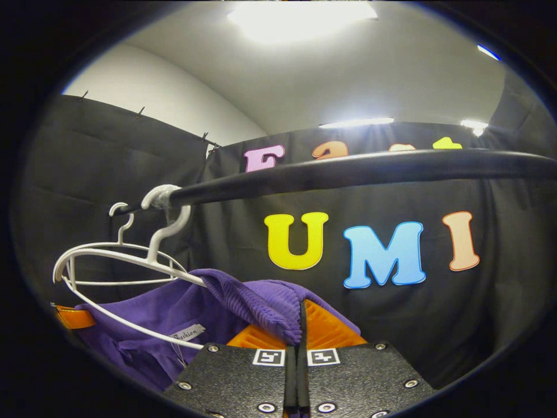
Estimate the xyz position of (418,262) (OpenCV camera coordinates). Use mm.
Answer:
(569, 251, 579)

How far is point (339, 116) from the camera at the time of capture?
7.533 feet

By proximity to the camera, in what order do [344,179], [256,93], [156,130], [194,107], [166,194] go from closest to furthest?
[344,179] → [166,194] → [156,130] → [194,107] → [256,93]

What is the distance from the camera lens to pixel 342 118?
2310 mm

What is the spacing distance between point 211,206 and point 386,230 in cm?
97.1

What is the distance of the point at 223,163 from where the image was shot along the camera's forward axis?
1216mm

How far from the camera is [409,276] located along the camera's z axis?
57.7 centimetres

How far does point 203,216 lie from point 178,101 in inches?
53.99

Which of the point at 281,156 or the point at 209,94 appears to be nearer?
the point at 281,156

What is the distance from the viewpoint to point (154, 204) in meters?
0.17

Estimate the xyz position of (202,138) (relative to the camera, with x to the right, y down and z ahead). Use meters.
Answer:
(-0.621, -0.636, 1.309)

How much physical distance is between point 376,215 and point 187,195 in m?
0.78

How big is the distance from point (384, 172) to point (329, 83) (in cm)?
236.3

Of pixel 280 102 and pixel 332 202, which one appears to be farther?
pixel 280 102

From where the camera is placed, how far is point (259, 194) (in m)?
0.12

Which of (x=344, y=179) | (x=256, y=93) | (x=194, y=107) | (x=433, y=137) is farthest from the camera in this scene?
(x=256, y=93)

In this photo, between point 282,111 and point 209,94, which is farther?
point 282,111

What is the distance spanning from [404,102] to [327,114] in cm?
114.6

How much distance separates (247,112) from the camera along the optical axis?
2.31 metres

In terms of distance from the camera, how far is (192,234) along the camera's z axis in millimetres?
1077

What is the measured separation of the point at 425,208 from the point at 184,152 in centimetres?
148.8

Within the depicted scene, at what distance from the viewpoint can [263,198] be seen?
1013 millimetres

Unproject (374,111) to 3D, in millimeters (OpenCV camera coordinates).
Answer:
(1304, -1576, 2034)
